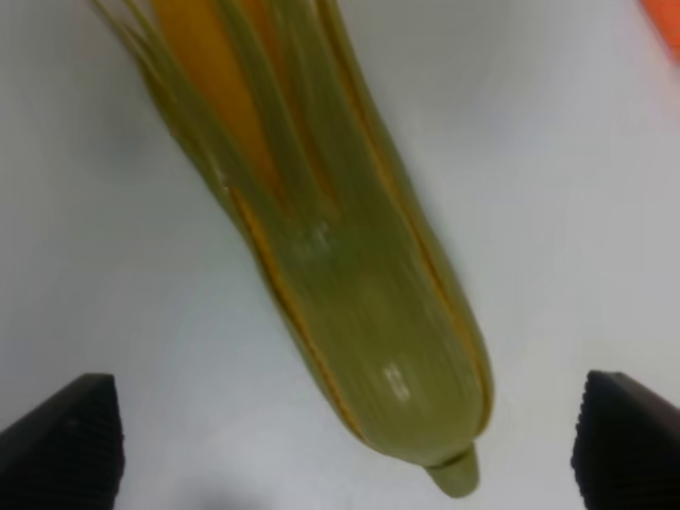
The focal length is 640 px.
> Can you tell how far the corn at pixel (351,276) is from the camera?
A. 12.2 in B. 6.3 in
B
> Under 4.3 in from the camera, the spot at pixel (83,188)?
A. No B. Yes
A
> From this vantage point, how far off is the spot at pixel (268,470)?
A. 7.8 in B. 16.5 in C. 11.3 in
A
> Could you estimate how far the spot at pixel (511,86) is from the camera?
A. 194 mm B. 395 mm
A
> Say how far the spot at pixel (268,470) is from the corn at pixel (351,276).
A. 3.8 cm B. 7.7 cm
B
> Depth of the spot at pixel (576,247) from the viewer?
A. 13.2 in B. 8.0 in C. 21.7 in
B
